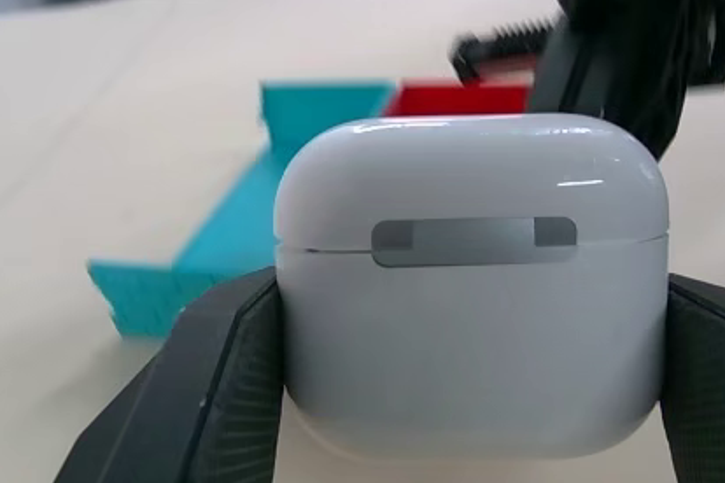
is the small glossy white rounded case thinner than 0.021 m across
Write 1 for yes and 0 for no.
Answer: 0
How far is the small glossy white rounded case from where the picture was taken, in metres?
Answer: roughly 0.087 m
